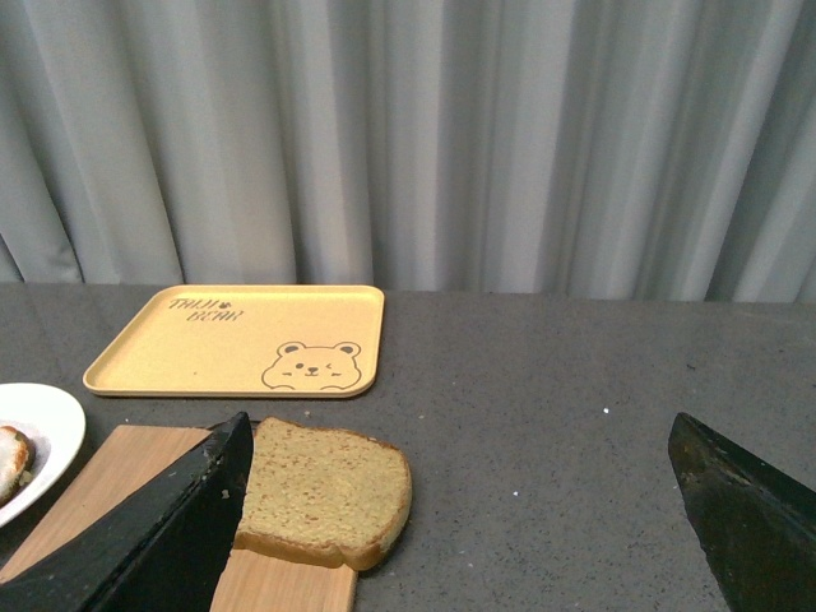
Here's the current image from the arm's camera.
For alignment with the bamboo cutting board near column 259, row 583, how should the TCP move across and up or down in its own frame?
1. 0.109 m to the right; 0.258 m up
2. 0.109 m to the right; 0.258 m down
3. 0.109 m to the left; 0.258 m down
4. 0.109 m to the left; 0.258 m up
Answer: 3.
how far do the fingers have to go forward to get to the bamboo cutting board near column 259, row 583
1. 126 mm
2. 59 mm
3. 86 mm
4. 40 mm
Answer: 1.
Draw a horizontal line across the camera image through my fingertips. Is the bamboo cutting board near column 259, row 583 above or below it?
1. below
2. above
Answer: 1.
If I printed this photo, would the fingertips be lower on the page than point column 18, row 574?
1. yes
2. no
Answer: 2.
